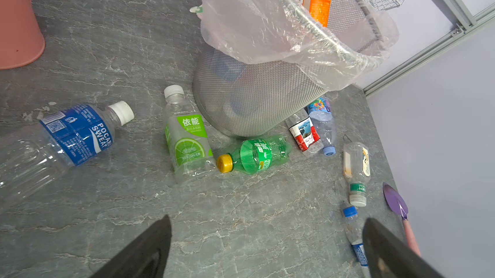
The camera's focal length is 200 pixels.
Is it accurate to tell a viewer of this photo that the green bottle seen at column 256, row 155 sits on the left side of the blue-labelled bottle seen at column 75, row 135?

no

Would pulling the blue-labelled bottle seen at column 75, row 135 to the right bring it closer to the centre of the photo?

yes

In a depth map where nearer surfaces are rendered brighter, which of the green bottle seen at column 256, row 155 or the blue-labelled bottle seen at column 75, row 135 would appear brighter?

the blue-labelled bottle

